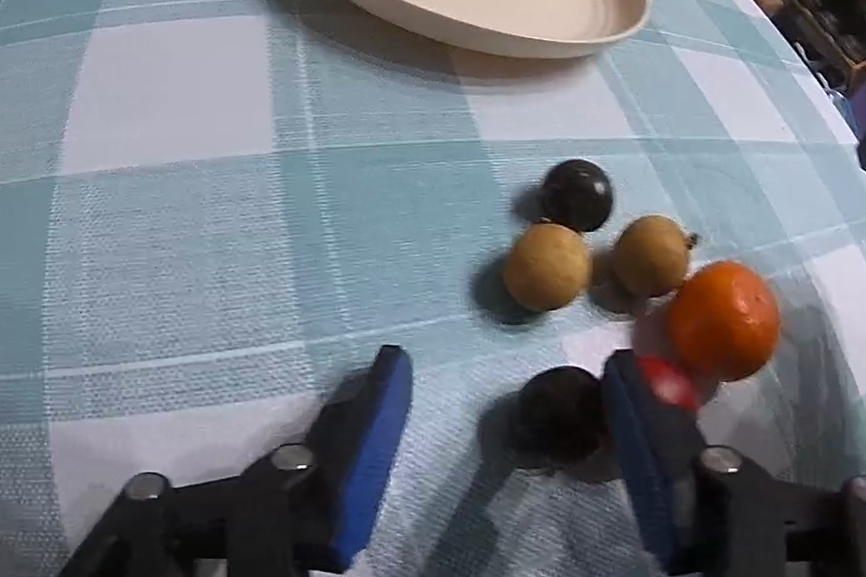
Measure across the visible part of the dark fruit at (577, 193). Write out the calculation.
Real size ≈ 2.4 cm
Endpoints: (544, 181), (612, 207)
Size in pixels = √((612 - 544)² + (207 - 181)²) = 73 px
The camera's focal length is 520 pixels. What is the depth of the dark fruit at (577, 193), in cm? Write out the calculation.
Depth = focal length × real size / size in pixels = 520 × 2.4 / 73 = 17.1 cm
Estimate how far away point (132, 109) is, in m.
0.14
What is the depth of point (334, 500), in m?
0.07
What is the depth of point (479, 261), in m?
0.16
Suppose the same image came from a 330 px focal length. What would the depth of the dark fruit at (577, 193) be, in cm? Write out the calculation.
Depth = focal length × real size / size in pixels = 330 × 2.4 / 73 = 10.8 cm
